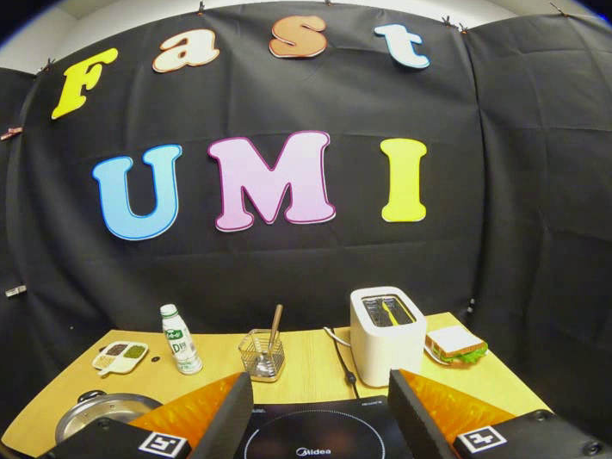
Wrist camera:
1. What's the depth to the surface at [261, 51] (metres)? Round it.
0.76 metres
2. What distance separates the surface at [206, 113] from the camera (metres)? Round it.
0.77 metres
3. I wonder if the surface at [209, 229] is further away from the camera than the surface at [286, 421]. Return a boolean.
true
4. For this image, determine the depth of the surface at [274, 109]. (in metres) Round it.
0.80 metres
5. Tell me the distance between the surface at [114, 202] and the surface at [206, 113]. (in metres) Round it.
0.45 metres
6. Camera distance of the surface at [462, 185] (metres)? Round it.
0.88 metres
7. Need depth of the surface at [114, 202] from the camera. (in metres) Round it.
0.77 metres
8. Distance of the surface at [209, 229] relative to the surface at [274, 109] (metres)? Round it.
0.48 metres
